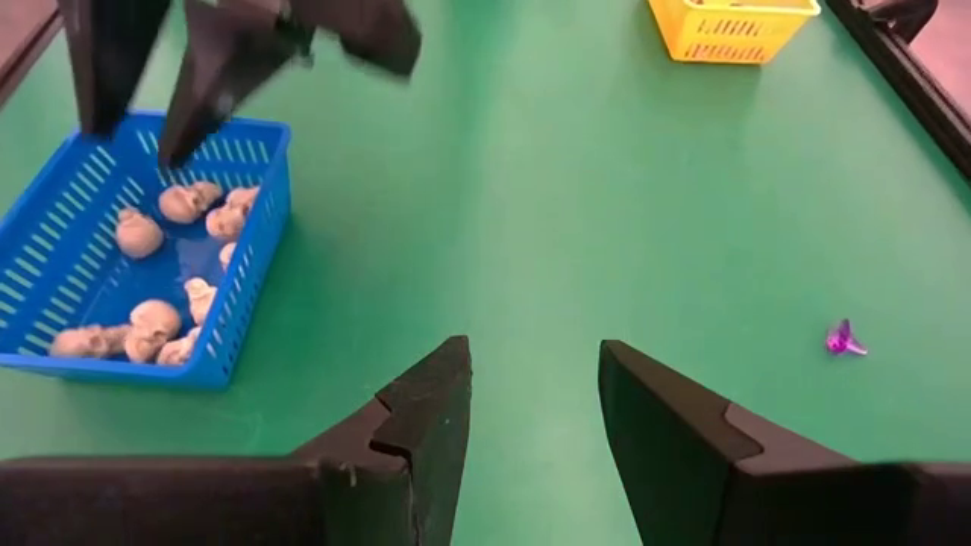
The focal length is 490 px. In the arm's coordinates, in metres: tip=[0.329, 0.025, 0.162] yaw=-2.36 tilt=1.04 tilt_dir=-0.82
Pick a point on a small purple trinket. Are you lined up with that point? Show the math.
Small purple trinket: at (841, 342)
Where the gripper would land if it went straight down: (500, 521)
Error right in the picture ≈ 0.202 m
Error up in the picture ≈ 0.097 m
Picture right, in the arm's axes = (cos(yaw), sin(yaw)) = (cos(-2.36), sin(-2.36)) = (-0.710, -0.704)
Picture up, in the arm's axes = (-sin(yaw), cos(yaw)) = (0.704, -0.710)
Move = error right × picture right + error up × picture up = 0.202 × (-0.710, -0.704) + 0.097 × (0.704, -0.710) = (-0.075, -0.211) m
Goal = tip + move = (0.329, 0.025) + (-0.075, -0.211) = (0.254, -0.186) m
Distance to move = √((-0.075)² + (-0.211)²) = 0.224 m
Lined up (within 0.02 m)? 0.224 ≥ 0.02, so no
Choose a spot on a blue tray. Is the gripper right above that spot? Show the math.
Blue tray: at (72, 282)
Where the gripper would land if it went straight down: (500, 521)
Error right in the picture ≈ -0.225 m
Error up in the picture ≈ 0.104 m
Picture right, in the arm's axes = (cos(yaw), sin(yaw)) = (cos(-2.36), sin(-2.36)) = (-0.710, -0.704)
Picture up, in the arm's axes = (-sin(yaw), cos(yaw)) = (0.704, -0.710)
Move = error right × picture right + error up × picture up = -0.225 × (-0.710, -0.704) + 0.104 × (0.704, -0.710) = (0.233, 0.085) m
Goal = tip + move = (0.329, 0.025) + (0.233, 0.085) = (0.562, 0.110) m
Distance to move = √(0.233² + 0.085²) = 0.248 m
Lined up (within 0.02 m)? 0.248 ≥ 0.02, so no
